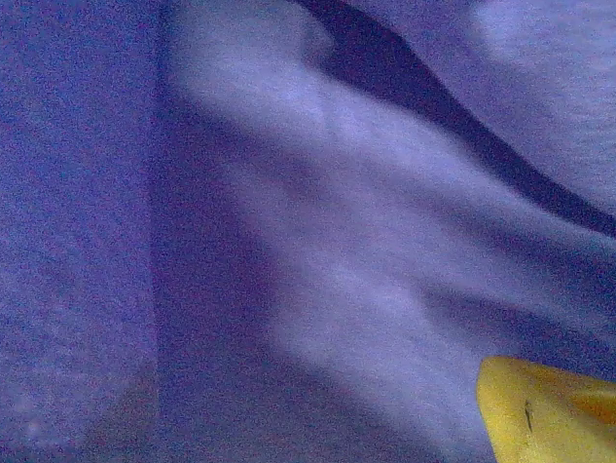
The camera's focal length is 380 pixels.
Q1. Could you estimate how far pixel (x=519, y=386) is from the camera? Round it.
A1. That's 8 centimeters.

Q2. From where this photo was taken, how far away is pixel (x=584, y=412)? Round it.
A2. Its depth is about 6 centimeters.

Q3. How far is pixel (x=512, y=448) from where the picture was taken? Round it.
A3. 8 centimeters, roughly.

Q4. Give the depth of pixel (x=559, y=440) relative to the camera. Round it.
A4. Approximately 6 centimeters.

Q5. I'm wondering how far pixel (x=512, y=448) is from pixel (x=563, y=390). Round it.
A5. About 2 centimeters.

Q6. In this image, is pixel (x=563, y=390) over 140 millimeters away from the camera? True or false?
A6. False

